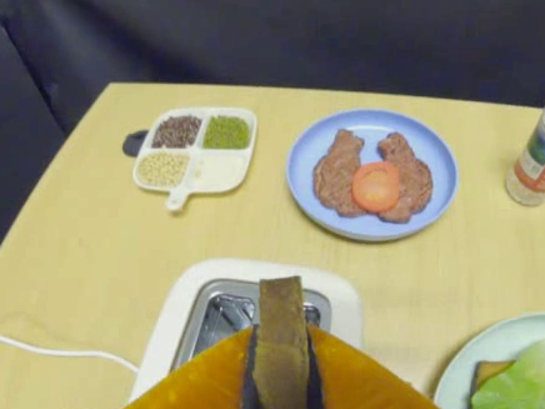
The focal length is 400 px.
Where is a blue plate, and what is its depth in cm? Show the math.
Position in the image: (370, 124)
Edges: (288, 175), (456, 175)
Size in the image = 456 - 288 = 168 px
Actual size ≈ 21.0 cm
Distance from the camera = focal length × actual size / size in the image = 400 × 21.0 / 168 = 50.0 cm
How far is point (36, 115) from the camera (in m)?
0.77
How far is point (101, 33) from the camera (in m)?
0.68
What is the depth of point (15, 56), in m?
0.66
